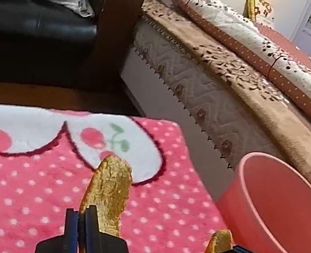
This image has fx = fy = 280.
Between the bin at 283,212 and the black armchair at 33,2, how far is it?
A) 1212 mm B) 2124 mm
A)
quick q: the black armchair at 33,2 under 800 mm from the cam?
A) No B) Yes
A)
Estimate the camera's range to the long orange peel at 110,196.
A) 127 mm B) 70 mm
A)
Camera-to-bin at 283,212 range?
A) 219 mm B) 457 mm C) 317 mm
B)
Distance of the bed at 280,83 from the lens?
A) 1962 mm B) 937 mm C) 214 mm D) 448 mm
B)
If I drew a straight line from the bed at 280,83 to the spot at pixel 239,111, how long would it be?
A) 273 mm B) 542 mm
A)
